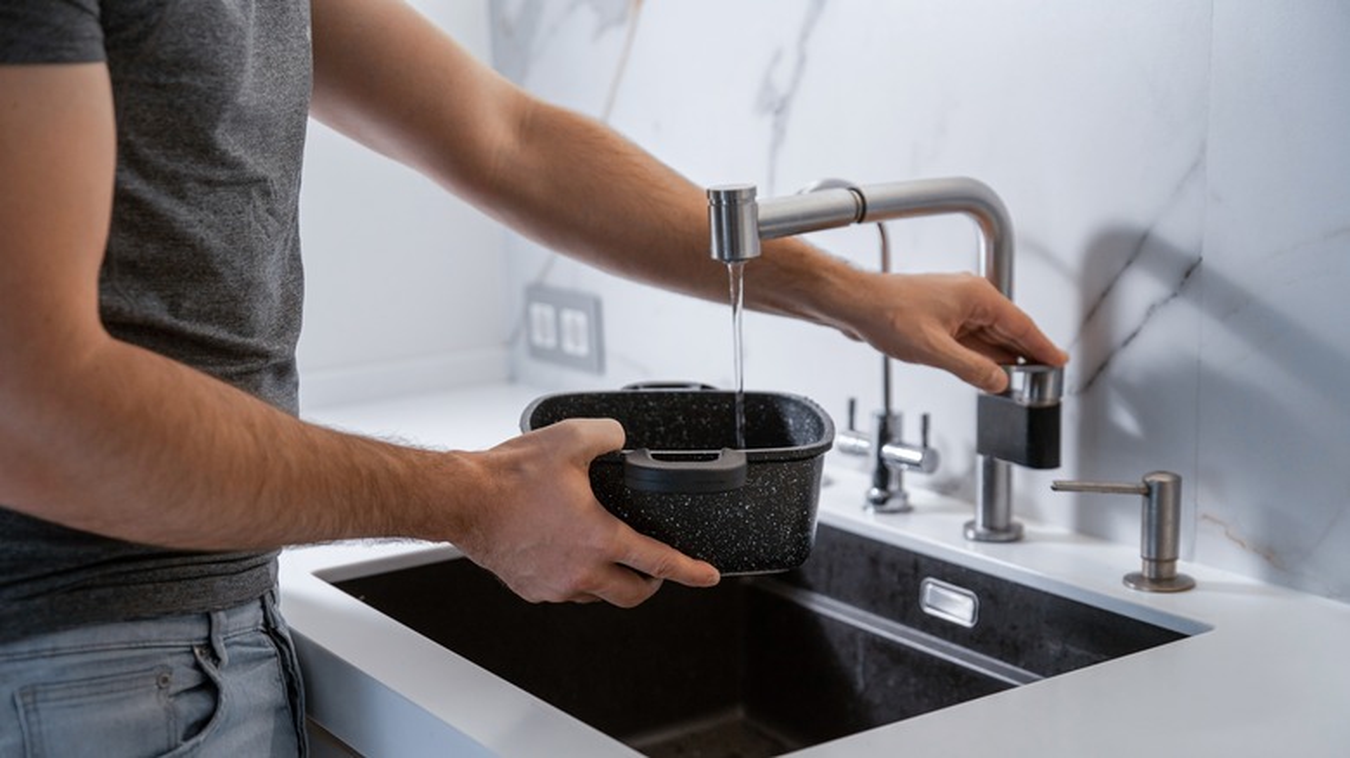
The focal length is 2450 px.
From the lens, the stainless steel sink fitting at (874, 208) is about 1.8 m away.
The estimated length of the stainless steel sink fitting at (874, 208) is 0.3 m.
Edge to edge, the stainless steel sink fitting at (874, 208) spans 0.2 m.
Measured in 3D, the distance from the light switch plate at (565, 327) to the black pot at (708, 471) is 1.1 m.
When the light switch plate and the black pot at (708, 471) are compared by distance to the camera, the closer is the black pot.
